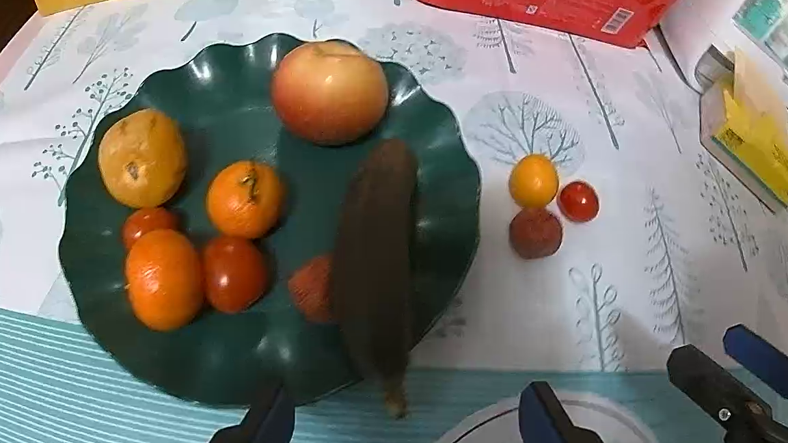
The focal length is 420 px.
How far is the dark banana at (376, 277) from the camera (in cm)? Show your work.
True size ≈ 3.5 cm
Edges: (329, 276), (412, 278)
Size in pixels = sqrt((412 - 329)^2 + (278 - 276)^2) = 83 px
Depth = focal length * true size / size in pixels = 420 * 3.5 / 83 = 17.7 cm
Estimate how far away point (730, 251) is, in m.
0.30
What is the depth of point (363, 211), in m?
0.18
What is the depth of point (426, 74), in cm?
29.7
